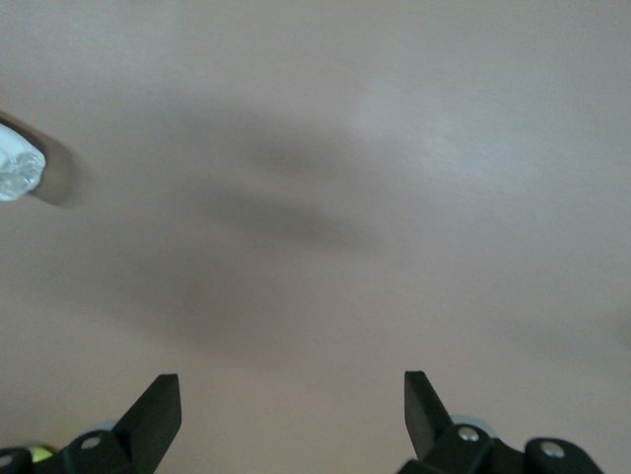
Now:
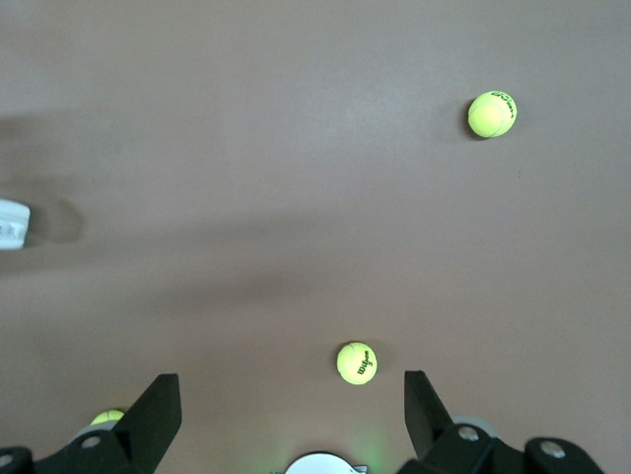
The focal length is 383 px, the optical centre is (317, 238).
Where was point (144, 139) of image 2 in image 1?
[211, 154]
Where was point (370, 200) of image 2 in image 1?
[479, 370]
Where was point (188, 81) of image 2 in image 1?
[308, 103]
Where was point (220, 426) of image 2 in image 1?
out of view
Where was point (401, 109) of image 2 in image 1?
[593, 276]
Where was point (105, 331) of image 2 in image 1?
[68, 358]
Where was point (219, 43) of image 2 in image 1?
[377, 69]
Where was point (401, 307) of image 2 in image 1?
out of view
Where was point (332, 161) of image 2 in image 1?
[456, 299]
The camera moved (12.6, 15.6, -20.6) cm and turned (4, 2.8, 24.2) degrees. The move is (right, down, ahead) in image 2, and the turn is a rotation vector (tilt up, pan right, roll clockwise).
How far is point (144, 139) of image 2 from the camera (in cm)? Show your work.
Match in image 1: (211, 154)
Lens distortion: small
With the camera's turn undone = (211, 154) rotated by (-4, -2.8, -24.2) degrees = (172, 235)
Shift in y = 235 - 139 = 96 px
Pixels from centre = 235 - 238 = -3 px
Depth = (focal length · move down - pixels from centre · move ahead) / shift = (383 · 15.6 - (-3) · (-20.6)) / 96 = (5974.8 - 61.8) / 96 = 5913 / 96 = 61.6 cm
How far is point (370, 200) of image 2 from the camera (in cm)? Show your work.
Match in image 1: (479, 370)
Lens distortion: small
With the camera's turn undone = (479, 370) rotated by (-4, -2.8, -24.2) degrees = (506, 322)
Shift in x = 506 - 370 = 136 px
Pixels from centre = 506 - 317 = 189 px
Depth = (focal length · move right - pixels from centre · move ahead) / shift = (383 · 12.6 - 189 · (-20.6)) / 136 = (4825.8 - (-3893.4)) / 136 = 8719.2 / 136 = 64.1 cm
